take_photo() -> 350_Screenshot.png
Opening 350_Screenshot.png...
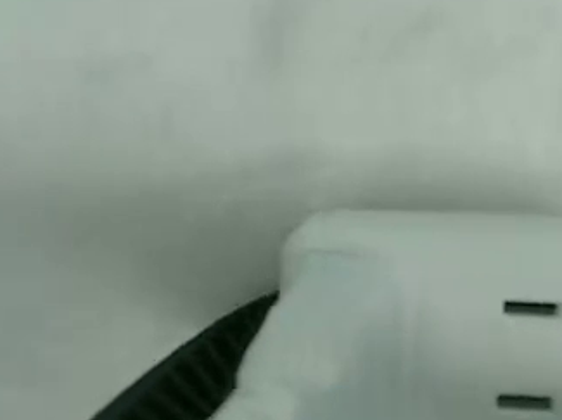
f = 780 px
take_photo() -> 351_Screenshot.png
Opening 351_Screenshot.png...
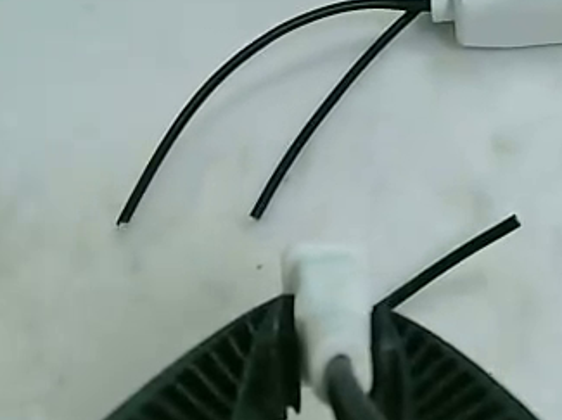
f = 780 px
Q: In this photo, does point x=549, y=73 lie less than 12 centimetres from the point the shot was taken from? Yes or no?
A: No
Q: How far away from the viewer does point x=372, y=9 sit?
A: Approximately 25.7 centimetres
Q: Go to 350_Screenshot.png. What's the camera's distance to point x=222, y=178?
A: Approximately 10.9 centimetres
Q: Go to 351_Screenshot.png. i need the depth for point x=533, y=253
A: Approximately 20.9 centimetres
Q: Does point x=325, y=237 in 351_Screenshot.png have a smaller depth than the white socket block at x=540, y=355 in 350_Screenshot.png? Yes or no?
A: No
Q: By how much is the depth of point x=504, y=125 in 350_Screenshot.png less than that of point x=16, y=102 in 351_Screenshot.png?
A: 18.1 centimetres
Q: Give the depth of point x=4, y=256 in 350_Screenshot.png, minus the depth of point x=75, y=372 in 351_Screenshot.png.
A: -11.7 centimetres
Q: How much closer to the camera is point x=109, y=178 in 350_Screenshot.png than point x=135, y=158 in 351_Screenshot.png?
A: 15.1 centimetres
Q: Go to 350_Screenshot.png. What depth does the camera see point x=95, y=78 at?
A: Approximately 10.6 centimetres
